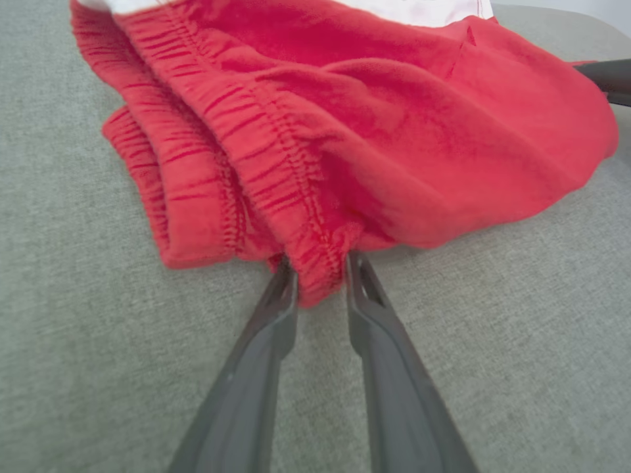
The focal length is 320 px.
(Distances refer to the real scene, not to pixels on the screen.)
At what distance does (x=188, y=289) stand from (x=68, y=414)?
43 mm

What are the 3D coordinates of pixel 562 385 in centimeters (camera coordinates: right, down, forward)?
(9.1, 5.5, 11.6)

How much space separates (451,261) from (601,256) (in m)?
0.086

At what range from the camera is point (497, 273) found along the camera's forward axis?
13.0cm

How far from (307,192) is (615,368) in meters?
0.145

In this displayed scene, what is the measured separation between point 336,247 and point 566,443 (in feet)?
0.351

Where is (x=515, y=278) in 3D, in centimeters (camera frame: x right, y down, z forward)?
(8.2, 1.7, 13.1)

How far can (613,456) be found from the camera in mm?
111

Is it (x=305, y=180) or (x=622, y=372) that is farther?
(x=622, y=372)

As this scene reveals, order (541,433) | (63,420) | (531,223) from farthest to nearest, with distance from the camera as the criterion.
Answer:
1. (531,223)
2. (541,433)
3. (63,420)

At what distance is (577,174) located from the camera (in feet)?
0.499

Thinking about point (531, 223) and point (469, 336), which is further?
point (531, 223)

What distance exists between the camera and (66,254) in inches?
3.92

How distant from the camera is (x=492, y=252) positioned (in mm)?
134

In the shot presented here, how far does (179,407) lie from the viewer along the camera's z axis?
0.087m

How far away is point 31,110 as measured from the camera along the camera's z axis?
12.5 cm

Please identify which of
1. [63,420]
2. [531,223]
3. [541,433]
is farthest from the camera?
[531,223]

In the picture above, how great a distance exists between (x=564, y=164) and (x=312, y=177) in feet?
0.454

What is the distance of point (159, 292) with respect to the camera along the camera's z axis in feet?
0.326

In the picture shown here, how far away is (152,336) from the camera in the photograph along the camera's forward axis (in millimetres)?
94

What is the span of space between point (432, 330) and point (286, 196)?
0.229 feet

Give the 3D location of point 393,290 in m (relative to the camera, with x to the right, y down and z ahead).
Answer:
(0.028, 0.019, 0.116)

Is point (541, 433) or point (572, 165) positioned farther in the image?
point (572, 165)
